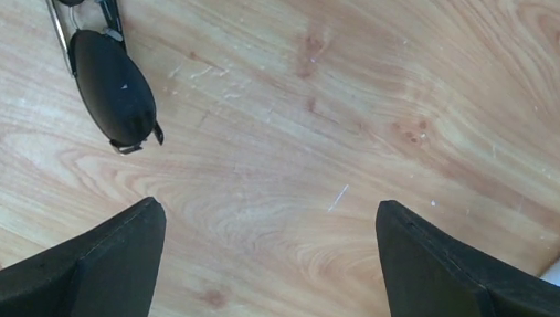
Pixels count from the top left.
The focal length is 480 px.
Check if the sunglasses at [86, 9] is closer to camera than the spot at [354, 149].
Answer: yep
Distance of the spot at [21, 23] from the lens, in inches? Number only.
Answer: 9.4
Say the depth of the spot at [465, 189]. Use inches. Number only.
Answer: 13.2
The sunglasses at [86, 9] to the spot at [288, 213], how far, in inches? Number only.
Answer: 6.6
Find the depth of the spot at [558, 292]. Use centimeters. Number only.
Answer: 8.1
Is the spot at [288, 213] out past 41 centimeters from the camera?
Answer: nope
